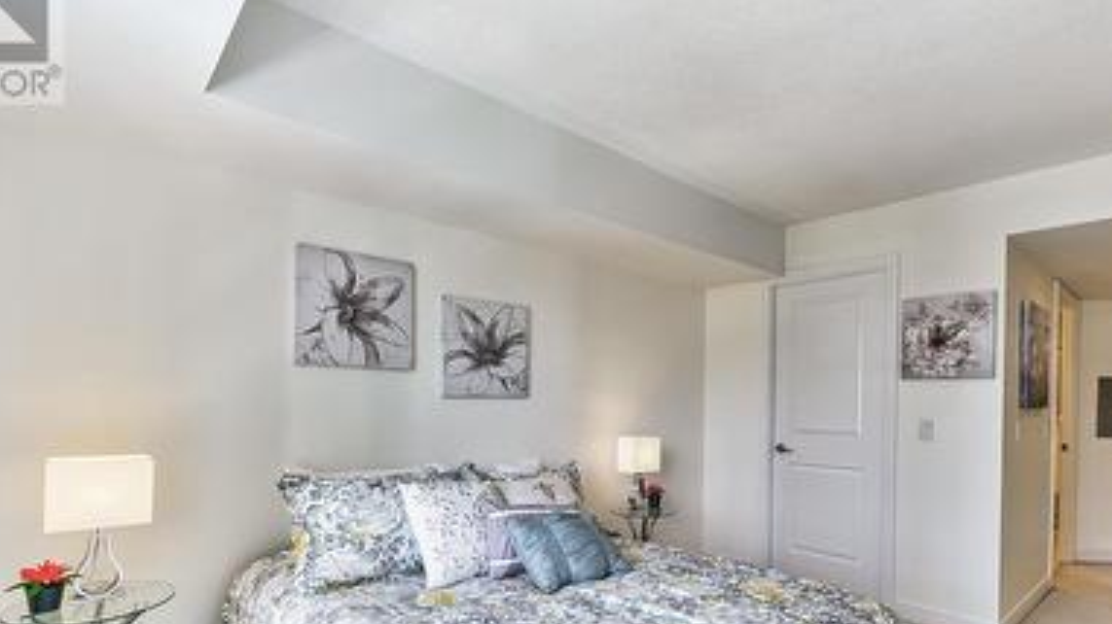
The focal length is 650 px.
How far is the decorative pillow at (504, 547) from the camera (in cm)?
230.5
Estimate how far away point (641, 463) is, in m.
3.73
